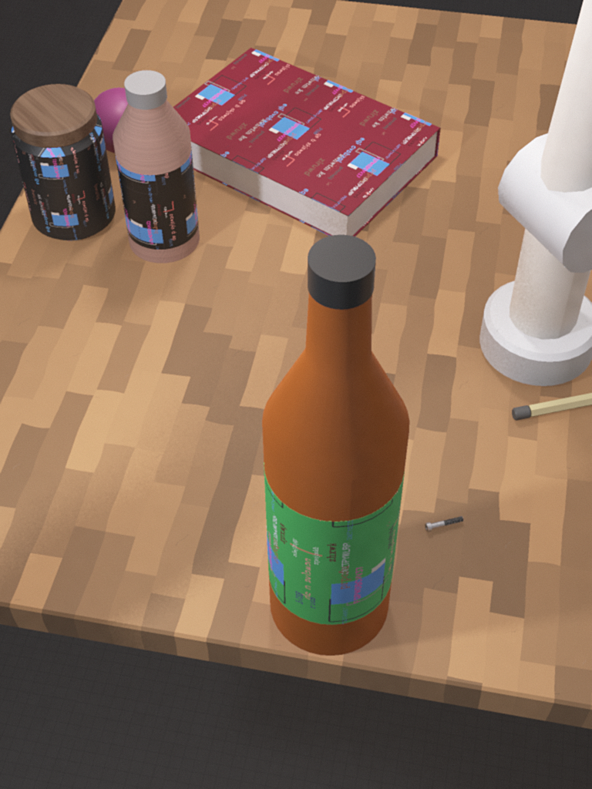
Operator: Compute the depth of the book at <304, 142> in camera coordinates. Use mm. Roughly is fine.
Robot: 980 mm from the camera.
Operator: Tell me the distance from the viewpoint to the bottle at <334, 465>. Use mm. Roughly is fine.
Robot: It's 560 mm away.
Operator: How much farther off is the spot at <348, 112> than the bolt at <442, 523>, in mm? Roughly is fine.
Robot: 244 mm farther.
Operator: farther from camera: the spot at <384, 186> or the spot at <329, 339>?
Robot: The spot at <384, 186> is more distant.
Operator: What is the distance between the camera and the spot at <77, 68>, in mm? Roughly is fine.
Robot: Roughly 2373 mm.
